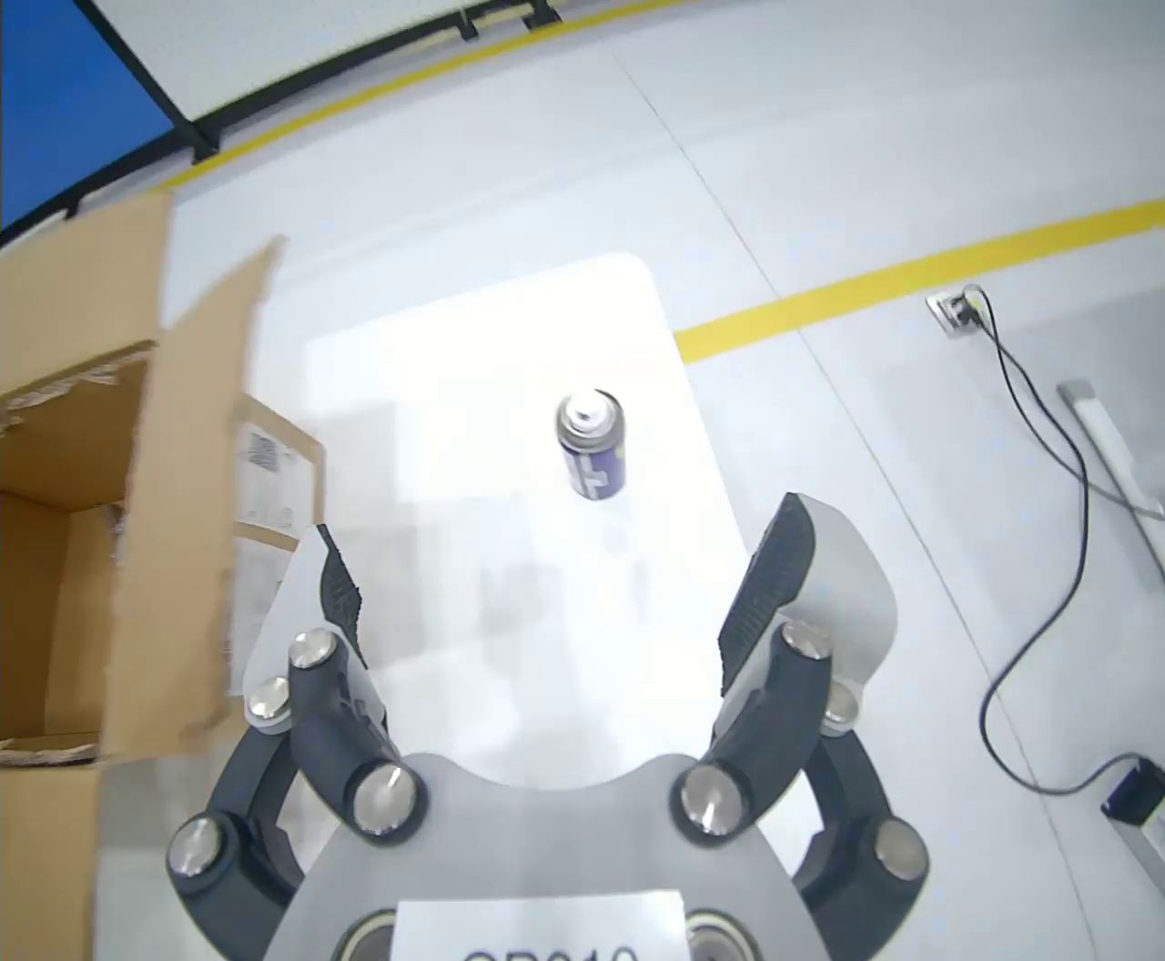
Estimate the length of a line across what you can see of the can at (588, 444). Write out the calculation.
Real size ~ 4.0 cm
Endpoints: (560, 444), (624, 444)
Apparent size = 624 - 560 = 64 px
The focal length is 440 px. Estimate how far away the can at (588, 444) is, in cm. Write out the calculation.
Depth = focal length * real size / apparent size = 440 * 4.0 / 64 = 27.5 cm
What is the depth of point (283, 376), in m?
0.43
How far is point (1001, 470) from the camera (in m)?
0.84
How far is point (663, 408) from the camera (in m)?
0.36
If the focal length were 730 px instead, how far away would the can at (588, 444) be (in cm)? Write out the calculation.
Depth = focal length * real size / apparent size = 730 * 4.0 / 64 = 45.6 cm
